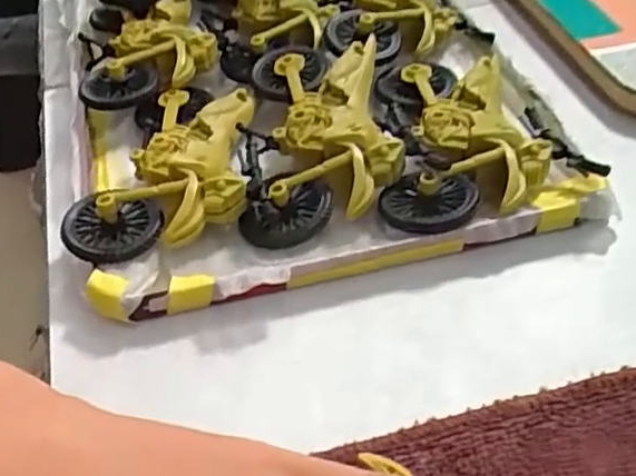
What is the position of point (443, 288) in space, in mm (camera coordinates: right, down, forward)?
(46, 19, 263)

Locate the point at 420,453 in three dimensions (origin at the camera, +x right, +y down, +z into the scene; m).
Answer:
(0.030, 0.064, 0.212)

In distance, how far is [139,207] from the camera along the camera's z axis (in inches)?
10.78

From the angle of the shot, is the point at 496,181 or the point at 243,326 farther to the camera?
the point at 496,181

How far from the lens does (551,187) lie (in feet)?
0.942

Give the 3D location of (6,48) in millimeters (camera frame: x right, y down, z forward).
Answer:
(-580, -354, 1286)

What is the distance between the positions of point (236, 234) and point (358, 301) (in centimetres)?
5.5

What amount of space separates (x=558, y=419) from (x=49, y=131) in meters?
0.271

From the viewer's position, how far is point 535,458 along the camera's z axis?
206mm

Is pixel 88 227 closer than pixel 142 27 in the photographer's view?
Yes

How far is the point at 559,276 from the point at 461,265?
0.116 ft

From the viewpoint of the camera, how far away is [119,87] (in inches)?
12.84

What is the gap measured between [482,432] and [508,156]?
0.366 feet

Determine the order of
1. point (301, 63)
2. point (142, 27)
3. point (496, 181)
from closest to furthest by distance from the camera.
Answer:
point (496, 181), point (301, 63), point (142, 27)

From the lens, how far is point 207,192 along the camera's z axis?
0.268 metres

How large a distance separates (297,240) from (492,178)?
81 mm

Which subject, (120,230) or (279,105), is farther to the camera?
(279,105)

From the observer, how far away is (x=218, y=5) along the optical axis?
0.390m

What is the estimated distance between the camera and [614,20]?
37.6cm

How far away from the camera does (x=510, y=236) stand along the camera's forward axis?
10.62 inches

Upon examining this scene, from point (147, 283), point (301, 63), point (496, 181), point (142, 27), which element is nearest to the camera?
point (147, 283)

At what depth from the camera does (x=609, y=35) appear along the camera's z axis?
1.217 feet

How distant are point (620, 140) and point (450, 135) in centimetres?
8.1
